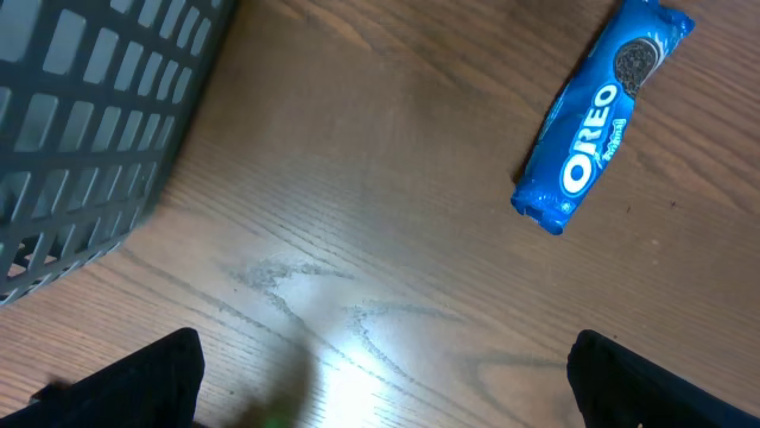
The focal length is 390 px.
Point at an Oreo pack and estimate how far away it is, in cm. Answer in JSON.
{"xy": [587, 120], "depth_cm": 29.2}
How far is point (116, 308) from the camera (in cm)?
34.5
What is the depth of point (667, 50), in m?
0.29
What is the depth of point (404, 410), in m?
0.36
